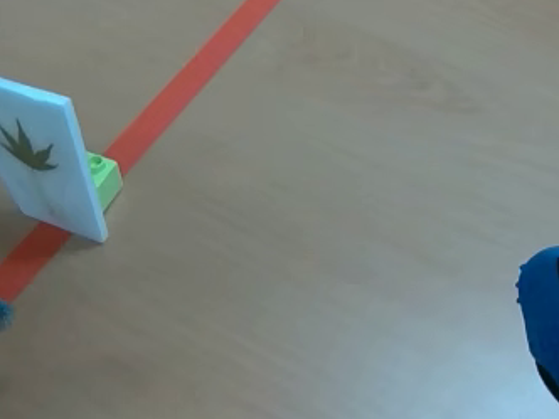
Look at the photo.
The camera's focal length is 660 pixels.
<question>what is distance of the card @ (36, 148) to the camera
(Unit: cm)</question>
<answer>30.8 cm</answer>
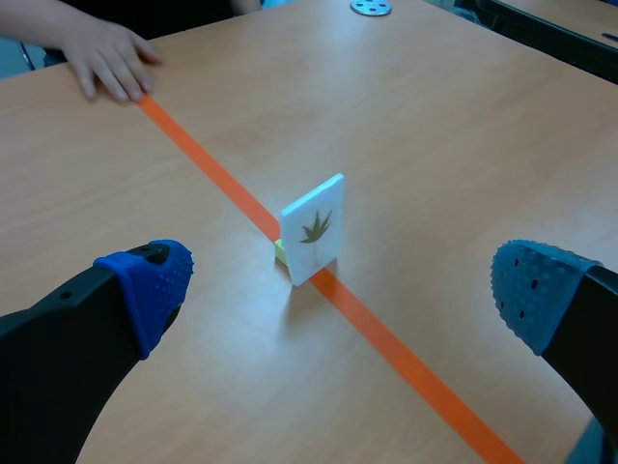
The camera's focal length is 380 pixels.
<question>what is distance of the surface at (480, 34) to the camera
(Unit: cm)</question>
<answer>61.4 cm</answer>
